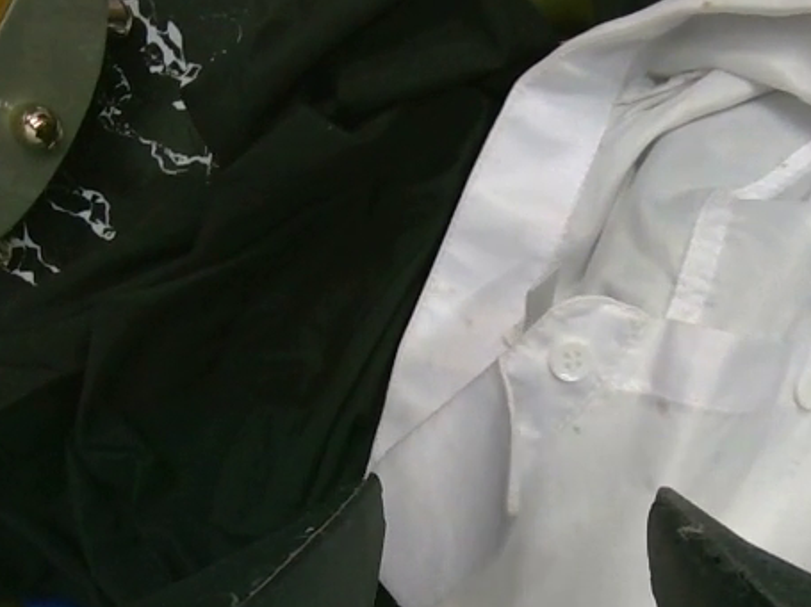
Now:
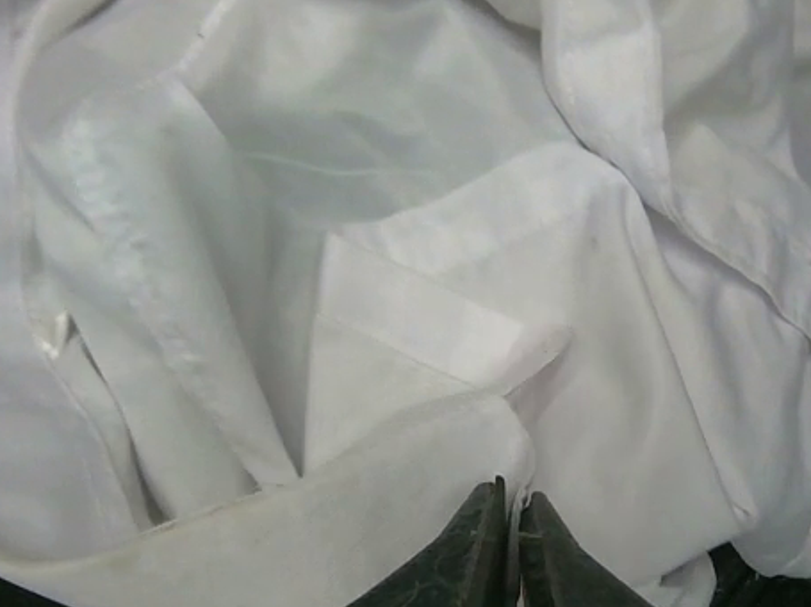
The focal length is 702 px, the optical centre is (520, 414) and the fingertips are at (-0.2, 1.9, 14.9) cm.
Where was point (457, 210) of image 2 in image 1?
out of view
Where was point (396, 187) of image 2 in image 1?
out of view
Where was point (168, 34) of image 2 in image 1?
[762, 155]
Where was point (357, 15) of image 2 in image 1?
out of view
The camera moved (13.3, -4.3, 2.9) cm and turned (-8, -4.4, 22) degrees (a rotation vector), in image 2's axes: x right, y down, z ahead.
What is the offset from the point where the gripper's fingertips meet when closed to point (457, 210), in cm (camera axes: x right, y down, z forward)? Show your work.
In image 1: out of view, so can't triangulate
Estimated depth ≈ 17.9 cm
Right of the camera = (x − centre x) × depth / focal length = (457 − 520) × 17.9 / 702 = -1.6 cm
Down from the camera = (y − centre y) × depth / focal length = (210 − 414) × 17.9 / 702 = -5.2 cm
From the fingertips = (right, down, depth) − fingertips = (-1.6, -5.2, 17.9) − (-0.2, 1.9, 14.9) = (-1.4, -7.1, 3.0) cm
Would closing now pinch that exact spot? no
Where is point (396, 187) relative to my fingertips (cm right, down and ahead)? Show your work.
In image 1: out of view, so can't triangulate
Estimated depth ≈ 18.0 cm
Right of the camera = (x − centre x) × depth / focal length = (396 − 520) × 18.0 / 702 = -3.2 cm
Down from the camera = (y − centre y) × depth / focal length = (187 − 414) × 18.0 / 702 = -5.8 cm
From the fingertips = (right, down, depth) − fingertips = (-3.2, -5.8, 18.0) − (-0.2, 1.9, 14.9) = (-3.0, -7.7, 3.1) cm
Would closing now pinch that exact spot? no
